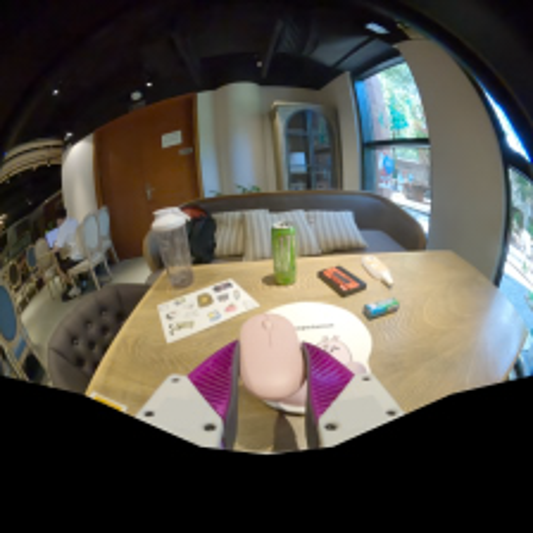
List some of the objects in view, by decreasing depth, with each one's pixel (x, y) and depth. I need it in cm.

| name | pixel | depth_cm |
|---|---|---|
| glass door cabinet | [305, 136] | 227.5 |
| black backpack | [201, 229] | 133.6 |
| striped pillow | [229, 241] | 132.6 |
| striped pillow | [258, 224] | 128.9 |
| striped pillow | [334, 231] | 126.8 |
| black and orange cassette | [343, 281] | 48.6 |
| green drink can | [281, 234] | 46.1 |
| clear plastic bottle | [170, 224] | 45.8 |
| sticker sheet | [182, 317] | 42.3 |
| blue green battery | [374, 310] | 37.0 |
| round white mouse pad | [339, 331] | 35.2 |

